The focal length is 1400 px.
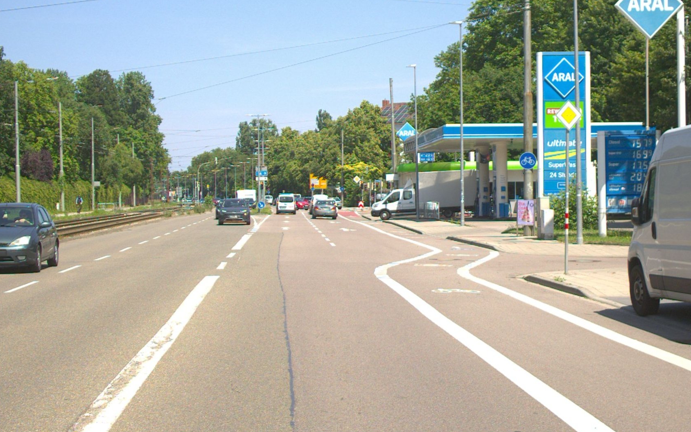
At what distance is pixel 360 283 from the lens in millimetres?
23596

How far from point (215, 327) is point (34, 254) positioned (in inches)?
574

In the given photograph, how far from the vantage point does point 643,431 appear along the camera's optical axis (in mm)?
9109

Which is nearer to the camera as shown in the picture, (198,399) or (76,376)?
(198,399)

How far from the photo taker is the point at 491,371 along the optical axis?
1227cm

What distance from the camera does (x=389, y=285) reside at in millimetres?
23189

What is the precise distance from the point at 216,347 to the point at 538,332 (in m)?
3.93

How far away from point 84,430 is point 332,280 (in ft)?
49.3

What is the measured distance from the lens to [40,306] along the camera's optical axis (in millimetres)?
19261

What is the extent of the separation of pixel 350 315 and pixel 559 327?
2.73 meters

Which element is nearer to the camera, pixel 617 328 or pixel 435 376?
pixel 435 376

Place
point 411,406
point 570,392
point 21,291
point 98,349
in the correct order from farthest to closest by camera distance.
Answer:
1. point 21,291
2. point 98,349
3. point 570,392
4. point 411,406

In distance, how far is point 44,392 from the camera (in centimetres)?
1086

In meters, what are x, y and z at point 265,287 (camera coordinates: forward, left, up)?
(22.48, 1.28, -1.13)

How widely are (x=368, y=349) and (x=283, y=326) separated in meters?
2.42

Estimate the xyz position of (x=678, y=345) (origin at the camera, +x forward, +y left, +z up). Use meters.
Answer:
(14.64, -3.47, -1.34)

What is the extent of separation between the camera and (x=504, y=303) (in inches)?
779

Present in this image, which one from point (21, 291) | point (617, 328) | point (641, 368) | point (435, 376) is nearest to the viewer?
point (435, 376)

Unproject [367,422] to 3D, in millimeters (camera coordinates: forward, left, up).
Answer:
(9340, -150, -1367)

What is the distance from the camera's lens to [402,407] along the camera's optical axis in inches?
397

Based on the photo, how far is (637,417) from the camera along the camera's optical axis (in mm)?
9731

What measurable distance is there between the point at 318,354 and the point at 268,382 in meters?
1.92

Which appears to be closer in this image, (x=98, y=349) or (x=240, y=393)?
(x=240, y=393)
